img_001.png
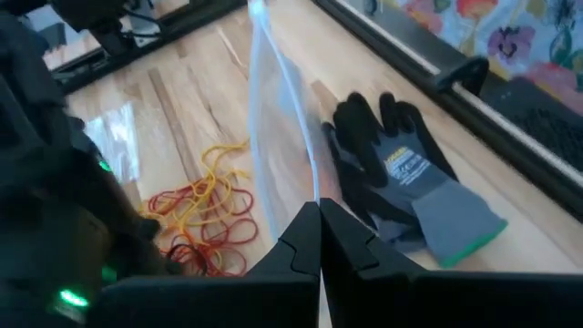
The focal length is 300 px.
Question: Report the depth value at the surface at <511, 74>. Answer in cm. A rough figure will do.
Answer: 110 centimetres.

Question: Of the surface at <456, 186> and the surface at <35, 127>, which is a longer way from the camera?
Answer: The surface at <456, 186>.

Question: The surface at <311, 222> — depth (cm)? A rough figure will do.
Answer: 8 centimetres.

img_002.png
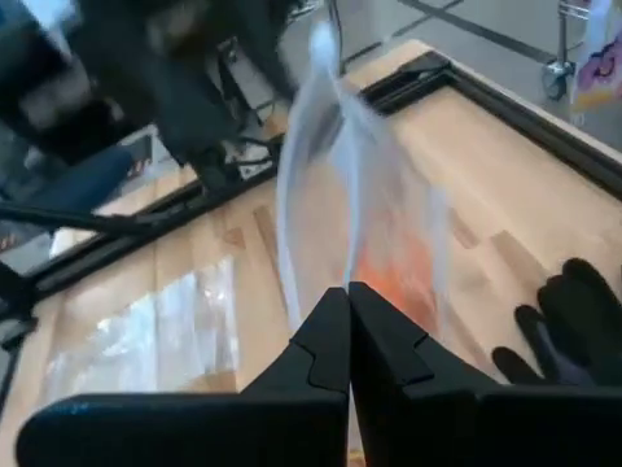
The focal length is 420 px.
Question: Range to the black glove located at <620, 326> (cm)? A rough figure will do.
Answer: 30 centimetres.

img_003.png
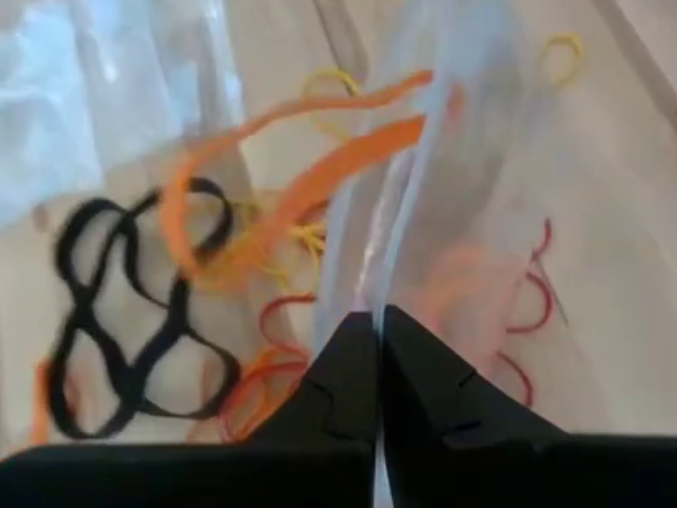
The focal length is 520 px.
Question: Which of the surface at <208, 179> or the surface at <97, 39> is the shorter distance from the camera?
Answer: The surface at <208, 179>.

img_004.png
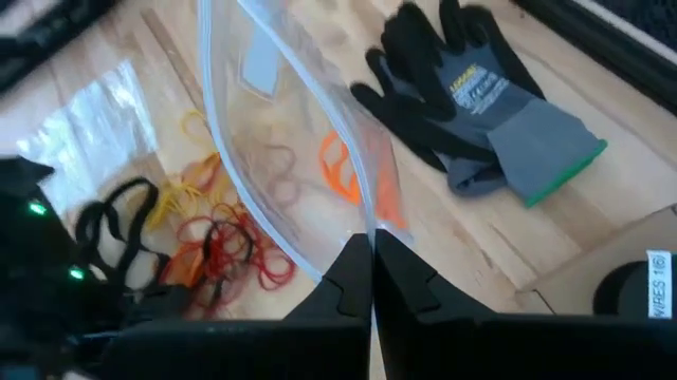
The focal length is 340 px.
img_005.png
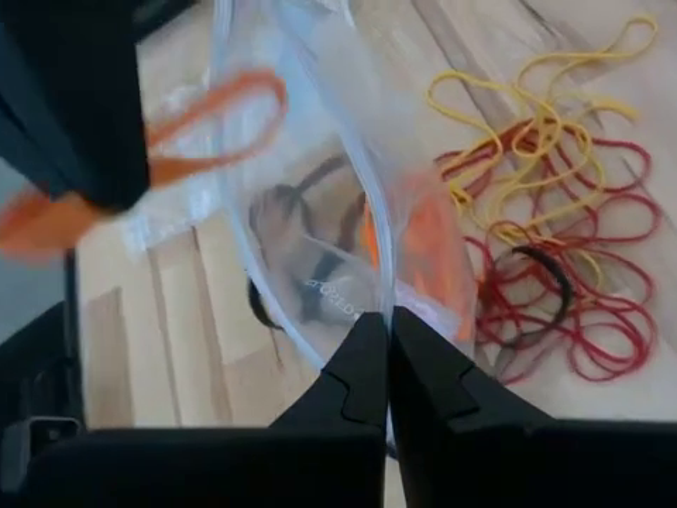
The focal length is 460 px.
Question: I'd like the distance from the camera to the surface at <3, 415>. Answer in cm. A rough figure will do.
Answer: 35 centimetres.

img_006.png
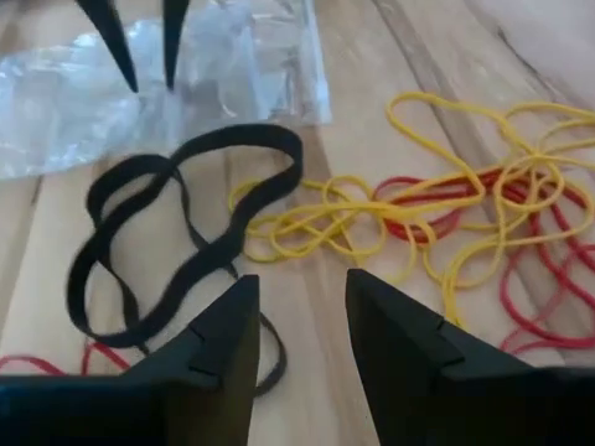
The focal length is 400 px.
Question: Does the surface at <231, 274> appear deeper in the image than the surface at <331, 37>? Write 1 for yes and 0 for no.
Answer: 0

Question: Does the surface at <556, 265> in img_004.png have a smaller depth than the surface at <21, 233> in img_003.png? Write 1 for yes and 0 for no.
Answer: 1

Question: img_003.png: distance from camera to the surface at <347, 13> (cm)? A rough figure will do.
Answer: 31 centimetres.

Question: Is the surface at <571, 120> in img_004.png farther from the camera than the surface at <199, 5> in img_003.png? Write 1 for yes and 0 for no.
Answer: 0

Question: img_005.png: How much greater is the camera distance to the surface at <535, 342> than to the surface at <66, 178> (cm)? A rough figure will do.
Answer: 19 centimetres.

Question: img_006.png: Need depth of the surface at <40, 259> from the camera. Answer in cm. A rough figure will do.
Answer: 21 centimetres.

